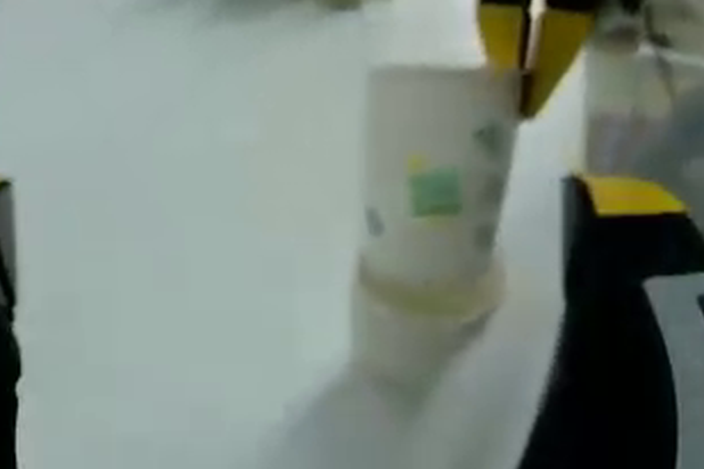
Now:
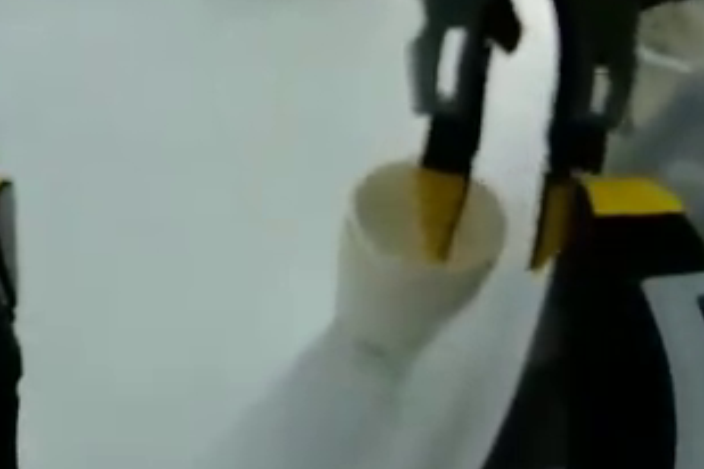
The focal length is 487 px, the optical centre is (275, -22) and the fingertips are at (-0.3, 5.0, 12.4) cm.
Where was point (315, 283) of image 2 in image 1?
[323, 312]
